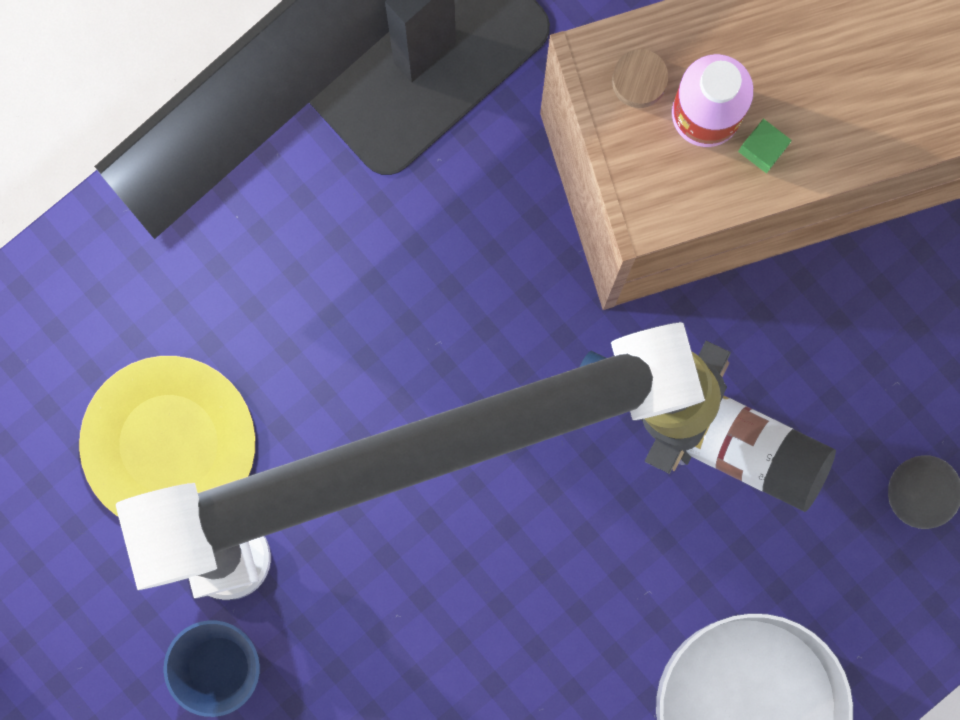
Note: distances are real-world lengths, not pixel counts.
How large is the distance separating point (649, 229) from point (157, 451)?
582 mm

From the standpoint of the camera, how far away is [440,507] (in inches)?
106.58

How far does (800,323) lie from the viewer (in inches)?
107.21

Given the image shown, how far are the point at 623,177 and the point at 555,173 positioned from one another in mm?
371

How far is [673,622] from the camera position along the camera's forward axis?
2698 millimetres

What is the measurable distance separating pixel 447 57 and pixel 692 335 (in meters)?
0.34

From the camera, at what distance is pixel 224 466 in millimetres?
2701

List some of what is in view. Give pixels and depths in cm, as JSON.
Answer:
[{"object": "cup", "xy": [211, 668], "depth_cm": 268.9}, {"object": "block", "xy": [764, 145], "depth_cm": 234.1}]

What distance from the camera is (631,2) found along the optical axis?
2750 millimetres

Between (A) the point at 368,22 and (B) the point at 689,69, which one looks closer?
(B) the point at 689,69

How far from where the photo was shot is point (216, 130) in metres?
2.39

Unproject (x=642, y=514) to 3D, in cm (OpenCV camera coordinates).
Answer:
(14.9, 14.2, 270.7)

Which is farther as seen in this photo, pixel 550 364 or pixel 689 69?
pixel 550 364

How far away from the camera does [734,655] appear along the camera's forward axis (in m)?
2.69

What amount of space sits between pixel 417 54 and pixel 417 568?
0.47 meters

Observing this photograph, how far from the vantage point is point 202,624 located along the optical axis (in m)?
2.62

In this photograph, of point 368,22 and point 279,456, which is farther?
point 279,456

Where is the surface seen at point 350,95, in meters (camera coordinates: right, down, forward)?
(-0.120, -0.245, 2.731)
